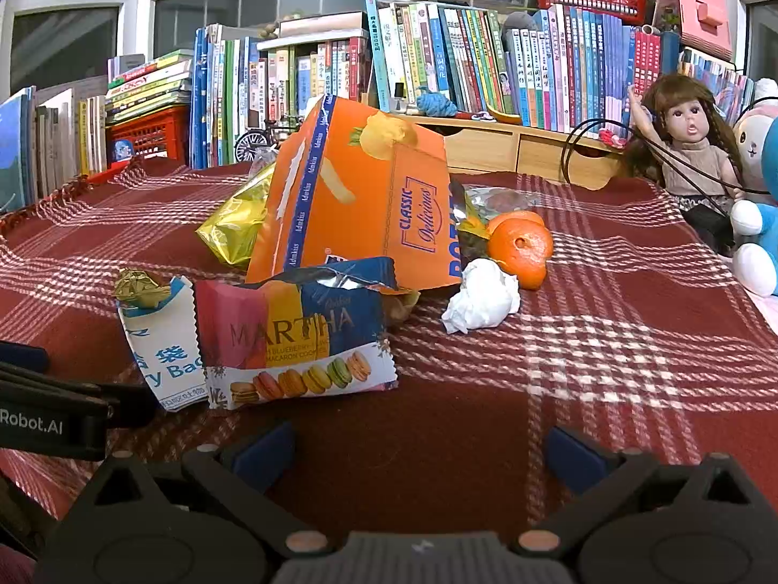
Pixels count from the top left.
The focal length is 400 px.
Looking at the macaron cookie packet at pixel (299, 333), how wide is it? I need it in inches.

2.0 inches

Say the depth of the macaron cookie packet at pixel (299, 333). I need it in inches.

5.9 inches

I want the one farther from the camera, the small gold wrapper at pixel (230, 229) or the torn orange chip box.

the small gold wrapper

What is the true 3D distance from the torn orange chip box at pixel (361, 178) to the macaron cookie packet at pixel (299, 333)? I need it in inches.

4.0 inches

